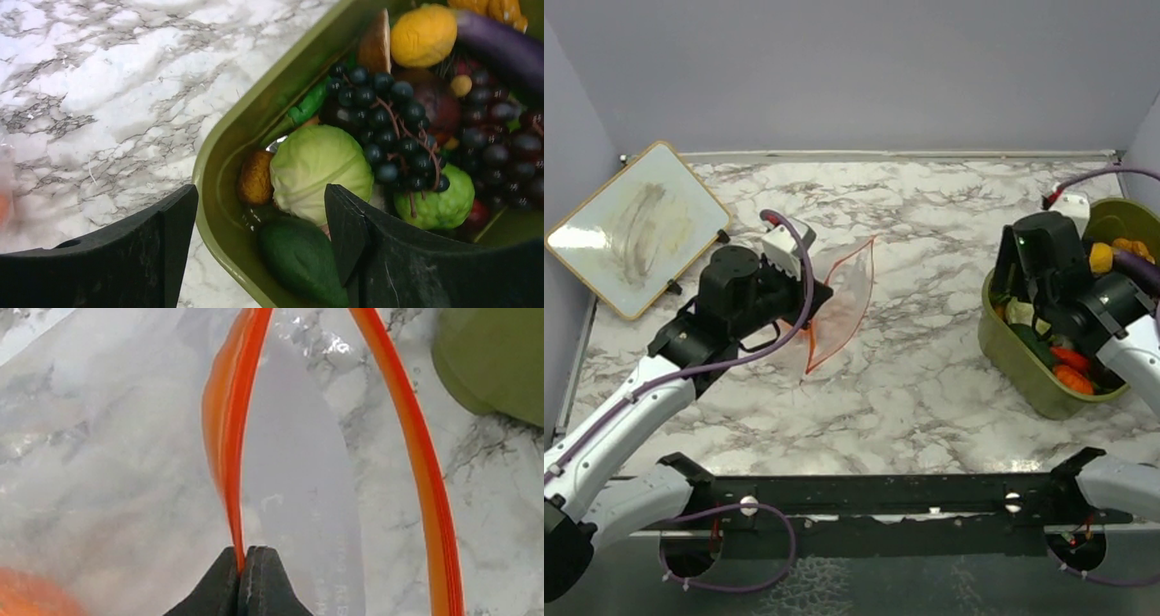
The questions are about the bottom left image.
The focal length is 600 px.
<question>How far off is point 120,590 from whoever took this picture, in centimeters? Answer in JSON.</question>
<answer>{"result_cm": 34.2}</answer>
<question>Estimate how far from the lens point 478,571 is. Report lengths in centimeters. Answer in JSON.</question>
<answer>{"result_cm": 40.4}</answer>
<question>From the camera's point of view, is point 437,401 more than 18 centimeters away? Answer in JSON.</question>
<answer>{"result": true}</answer>
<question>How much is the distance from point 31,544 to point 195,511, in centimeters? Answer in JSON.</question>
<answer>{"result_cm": 9.7}</answer>
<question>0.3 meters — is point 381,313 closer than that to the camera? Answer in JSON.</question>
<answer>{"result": false}</answer>
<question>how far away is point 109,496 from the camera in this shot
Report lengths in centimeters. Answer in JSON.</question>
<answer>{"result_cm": 35.8}</answer>
